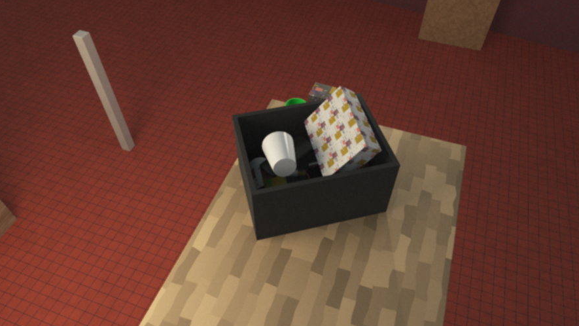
- Which of the spot at (277, 102) or the spot at (267, 162) is the shorter distance from the camera?
= spot at (267, 162)
- Which of the spot at (325, 217) or the spot at (119, 144) is the shorter distance from the camera?
= spot at (325, 217)
- Which of the spot at (195, 193) or the cup seen at (280, 153) is the shorter distance from the camera?
= cup seen at (280, 153)
- What is the true 3D distance from the box seen at (341, 133) to the cup seen at (280, 153), in cm? Digits only.
= 17
